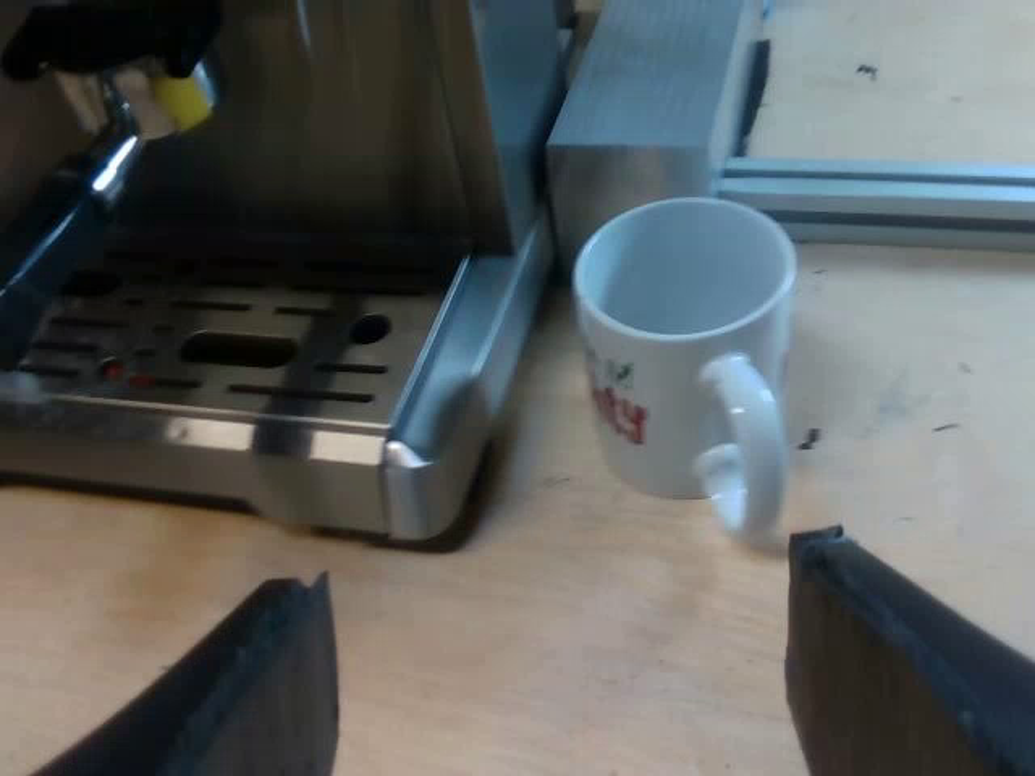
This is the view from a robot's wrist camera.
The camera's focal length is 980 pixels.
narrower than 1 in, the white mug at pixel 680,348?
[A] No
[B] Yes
A
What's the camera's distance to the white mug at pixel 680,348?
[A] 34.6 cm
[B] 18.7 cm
A
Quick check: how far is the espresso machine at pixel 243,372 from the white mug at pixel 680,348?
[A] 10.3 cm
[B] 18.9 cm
B
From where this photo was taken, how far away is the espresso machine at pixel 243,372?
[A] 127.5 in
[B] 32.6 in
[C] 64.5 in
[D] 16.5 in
D
